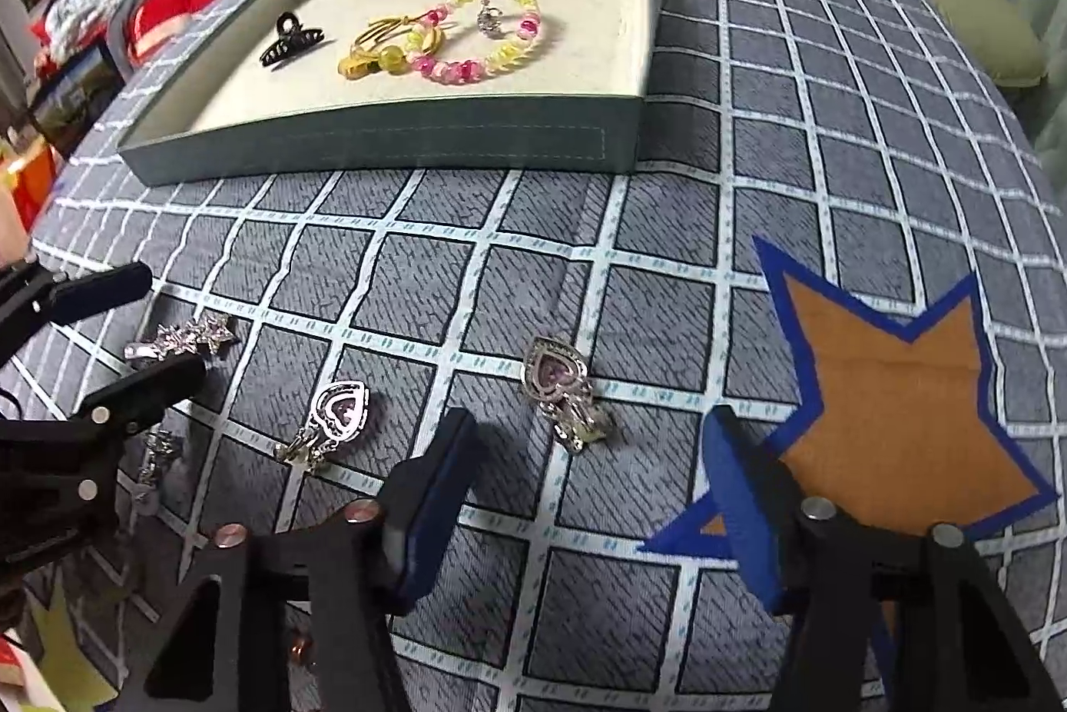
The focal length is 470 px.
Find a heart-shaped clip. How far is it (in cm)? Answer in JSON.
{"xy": [562, 389], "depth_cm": 12.9}
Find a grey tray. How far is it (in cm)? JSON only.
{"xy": [386, 134], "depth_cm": 15.6}
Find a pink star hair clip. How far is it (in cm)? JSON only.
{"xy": [181, 339], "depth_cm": 13.7}
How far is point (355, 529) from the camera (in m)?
0.069
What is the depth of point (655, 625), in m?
0.099
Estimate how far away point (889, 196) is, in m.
0.167
